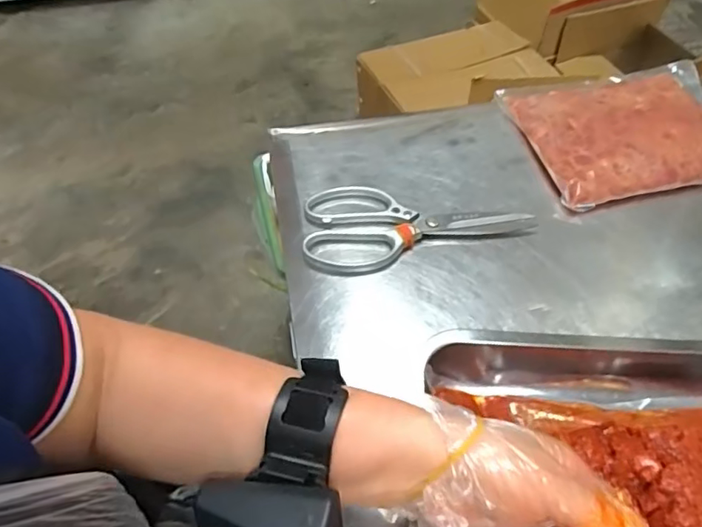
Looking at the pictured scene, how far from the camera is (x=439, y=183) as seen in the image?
1.865 ft

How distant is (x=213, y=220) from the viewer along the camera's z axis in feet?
4.894

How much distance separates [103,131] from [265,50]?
22.74 inches

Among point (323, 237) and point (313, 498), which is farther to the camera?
point (323, 237)

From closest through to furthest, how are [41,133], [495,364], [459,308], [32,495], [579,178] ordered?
[32,495]
[495,364]
[459,308]
[579,178]
[41,133]

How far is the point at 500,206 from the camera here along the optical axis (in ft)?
1.806

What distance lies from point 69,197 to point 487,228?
4.712 ft

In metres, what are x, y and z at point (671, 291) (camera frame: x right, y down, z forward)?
(0.301, 0.026, 0.477)

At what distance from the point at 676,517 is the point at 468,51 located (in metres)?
1.370

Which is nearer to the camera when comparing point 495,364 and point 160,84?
point 495,364

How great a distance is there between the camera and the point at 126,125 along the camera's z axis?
1713 mm

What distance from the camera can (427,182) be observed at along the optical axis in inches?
22.37

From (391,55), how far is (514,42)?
1.166ft

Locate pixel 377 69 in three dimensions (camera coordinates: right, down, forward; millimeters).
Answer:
(79, -545, 1465)

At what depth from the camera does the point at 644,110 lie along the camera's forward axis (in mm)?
589

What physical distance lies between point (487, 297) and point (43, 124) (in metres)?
1.800

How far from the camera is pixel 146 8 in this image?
7.312 ft

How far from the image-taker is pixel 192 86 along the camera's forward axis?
181.0 centimetres

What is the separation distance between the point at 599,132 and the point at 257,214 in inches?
19.86

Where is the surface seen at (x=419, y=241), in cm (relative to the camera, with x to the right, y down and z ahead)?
(6.9, -2.2, 51.7)

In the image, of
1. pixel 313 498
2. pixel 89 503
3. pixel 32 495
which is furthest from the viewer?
pixel 313 498

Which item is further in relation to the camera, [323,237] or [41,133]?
[41,133]

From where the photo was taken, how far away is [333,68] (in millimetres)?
1786
